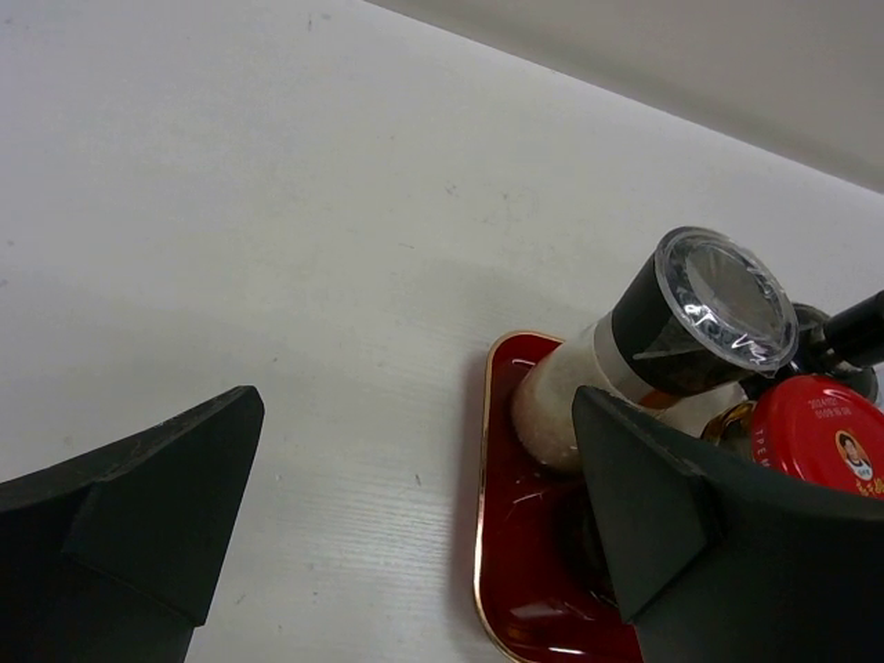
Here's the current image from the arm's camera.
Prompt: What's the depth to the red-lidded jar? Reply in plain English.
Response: Its depth is about 167 millimeters.

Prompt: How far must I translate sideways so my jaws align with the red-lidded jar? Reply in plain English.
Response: About 126 millimeters right, I think.

